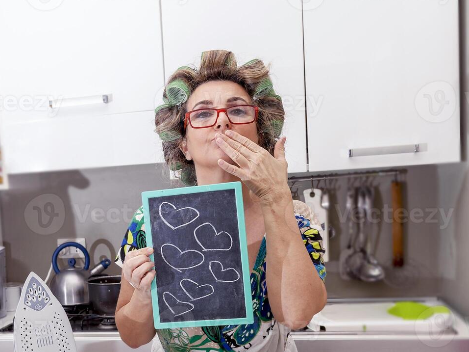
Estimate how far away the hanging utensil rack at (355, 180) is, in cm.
141.4
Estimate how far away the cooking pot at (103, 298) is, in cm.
107.3
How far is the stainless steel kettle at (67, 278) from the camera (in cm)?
106.8
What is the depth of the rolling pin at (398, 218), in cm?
146.2
